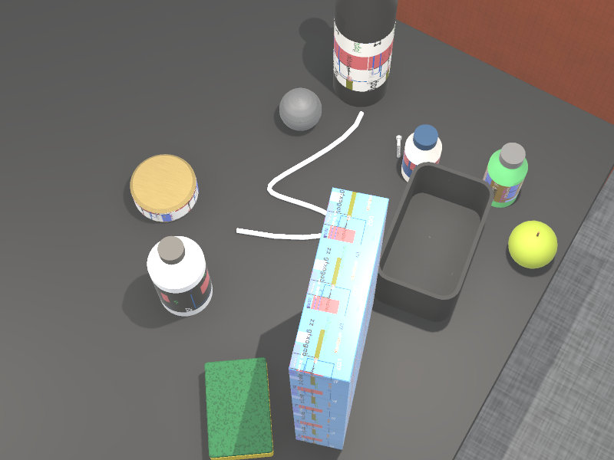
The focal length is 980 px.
Measured from the camera, the spot at 186,304 is 118.2 centimetres away.
In camera coordinates, the can at 164,188 has a depth of 125.2 centimetres.
Between the sponge at 238,409 and the spot at 442,308, the distance is 26.9 centimetres.
From the viewpoint of this photo, the spot at 533,253 is 119.6 centimetres away.
Out of the sponge at 238,409 and the spot at 328,354, closest to the camera is the spot at 328,354.
Of the box at 336,317 and the bottle at 420,149, the camera is closer to the box.
